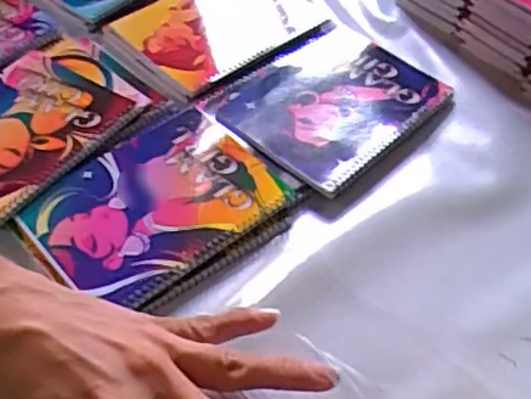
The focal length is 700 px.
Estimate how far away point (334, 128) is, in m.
0.69
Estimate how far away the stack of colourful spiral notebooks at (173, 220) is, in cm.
59.8
